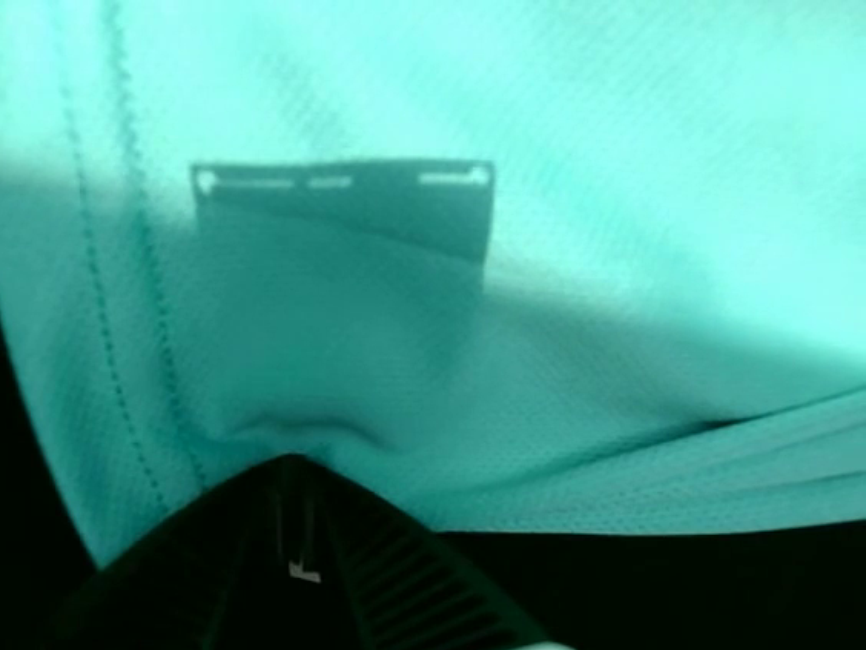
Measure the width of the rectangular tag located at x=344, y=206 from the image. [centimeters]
The real width of the rectangular tag located at x=344, y=206 is roughly 4.7 cm.

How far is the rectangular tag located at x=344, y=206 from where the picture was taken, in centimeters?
The rectangular tag located at x=344, y=206 appears at a camera distance of 10.7 cm.

